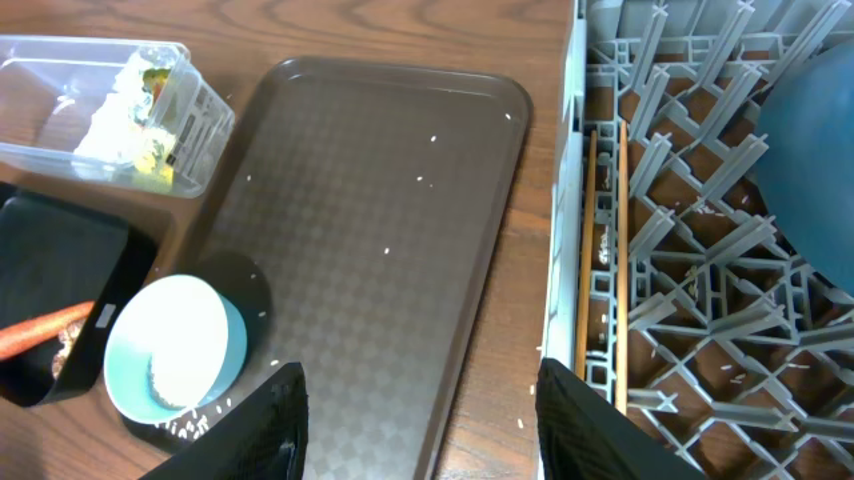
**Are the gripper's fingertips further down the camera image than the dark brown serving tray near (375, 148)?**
Yep

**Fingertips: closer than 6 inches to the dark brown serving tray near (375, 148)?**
Nope

